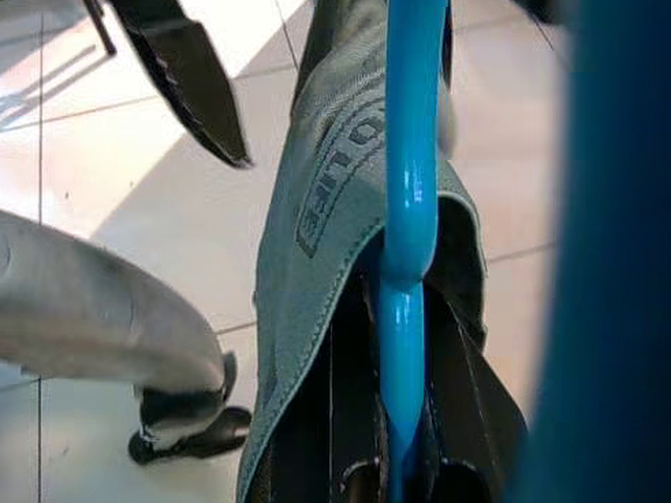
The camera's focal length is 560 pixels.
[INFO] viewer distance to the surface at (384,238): 69 mm.
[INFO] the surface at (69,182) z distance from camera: 1058 mm.
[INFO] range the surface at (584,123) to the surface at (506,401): 36 mm.
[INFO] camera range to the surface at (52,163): 1093 mm.
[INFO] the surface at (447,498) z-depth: 68 mm.
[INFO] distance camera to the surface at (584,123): 57 mm.
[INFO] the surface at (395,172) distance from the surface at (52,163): 1188 mm.
